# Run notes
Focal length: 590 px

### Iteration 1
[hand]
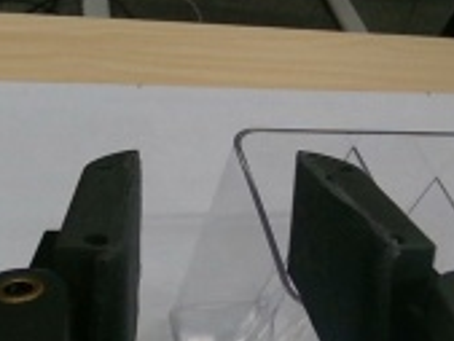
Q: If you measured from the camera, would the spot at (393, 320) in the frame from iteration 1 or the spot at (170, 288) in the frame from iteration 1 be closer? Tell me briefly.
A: The spot at (393, 320) in the frame from iteration 1 is closest.

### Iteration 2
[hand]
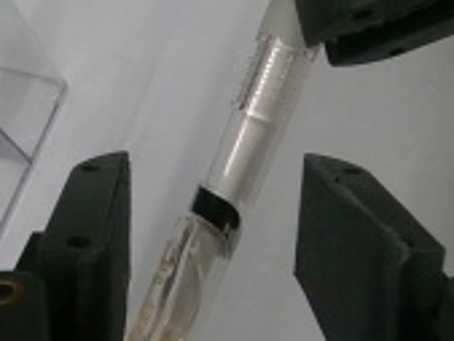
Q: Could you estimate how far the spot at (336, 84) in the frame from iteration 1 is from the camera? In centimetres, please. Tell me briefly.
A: I'd estimate 42.9 cm.
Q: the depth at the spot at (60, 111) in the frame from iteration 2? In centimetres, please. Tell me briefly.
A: The camera is 25.9 cm from the spot at (60, 111) in the frame from iteration 2.
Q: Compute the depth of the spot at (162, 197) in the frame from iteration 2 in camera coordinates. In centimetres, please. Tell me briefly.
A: Looks like 23.5 cm.
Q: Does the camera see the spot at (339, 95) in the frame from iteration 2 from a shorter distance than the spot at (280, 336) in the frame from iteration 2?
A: No
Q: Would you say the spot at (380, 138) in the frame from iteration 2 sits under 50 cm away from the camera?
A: Yes
